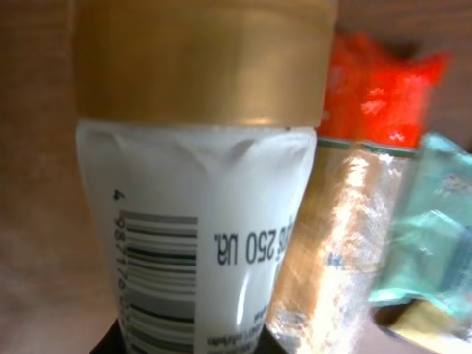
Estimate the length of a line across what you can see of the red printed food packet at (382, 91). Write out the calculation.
True size: about 5.3 cm
Edges: (373, 141), (390, 55)
Size in the image = sqrt((390 - 373)^2 + (141 - 55)^2) = 88 px
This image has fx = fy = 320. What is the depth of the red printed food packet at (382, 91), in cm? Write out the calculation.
Depth = focal length * true size / size in the image = 320 * 5.3 / 88 = 19.3 cm
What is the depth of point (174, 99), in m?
0.062
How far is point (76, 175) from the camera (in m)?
0.210
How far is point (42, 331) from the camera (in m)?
0.234
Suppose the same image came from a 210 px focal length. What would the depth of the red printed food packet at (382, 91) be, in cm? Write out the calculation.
Depth = focal length * true size / size in the image = 210 * 5.3 / 88 = 12.6 cm
